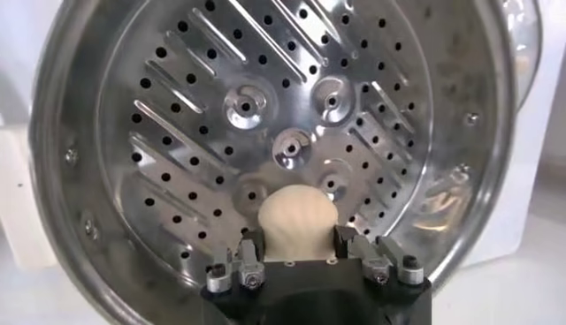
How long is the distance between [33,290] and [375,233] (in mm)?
422

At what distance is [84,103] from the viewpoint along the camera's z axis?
167 millimetres

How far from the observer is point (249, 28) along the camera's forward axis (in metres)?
0.21

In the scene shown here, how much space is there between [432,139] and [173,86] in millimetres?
234

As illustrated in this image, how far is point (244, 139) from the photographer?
0.23 meters

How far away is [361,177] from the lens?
274mm

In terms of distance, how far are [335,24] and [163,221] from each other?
20.6 cm

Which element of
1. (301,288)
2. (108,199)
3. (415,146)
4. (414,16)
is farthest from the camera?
(415,146)

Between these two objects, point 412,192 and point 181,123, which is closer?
point 181,123

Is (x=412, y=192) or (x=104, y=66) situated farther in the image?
(x=412, y=192)

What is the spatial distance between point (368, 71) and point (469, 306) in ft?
1.44

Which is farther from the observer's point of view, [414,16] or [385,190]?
[385,190]

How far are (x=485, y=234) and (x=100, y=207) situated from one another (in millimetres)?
640

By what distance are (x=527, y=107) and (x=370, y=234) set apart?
1.391 feet

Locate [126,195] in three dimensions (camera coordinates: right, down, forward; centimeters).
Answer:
(-11.8, 2.1, 21.5)

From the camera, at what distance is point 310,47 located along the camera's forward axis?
0.739 feet

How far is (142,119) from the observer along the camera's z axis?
20.4cm

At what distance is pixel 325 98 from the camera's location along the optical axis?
0.788 feet

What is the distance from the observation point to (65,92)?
13.5 cm

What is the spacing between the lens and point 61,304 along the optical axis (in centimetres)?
37.7

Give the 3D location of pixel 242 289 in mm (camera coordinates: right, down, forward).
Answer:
(-21, 59, 142)

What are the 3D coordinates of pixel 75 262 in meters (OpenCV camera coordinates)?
(-0.110, 0.050, 0.152)

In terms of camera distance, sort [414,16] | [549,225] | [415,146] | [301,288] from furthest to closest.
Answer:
[549,225] > [415,146] > [414,16] > [301,288]
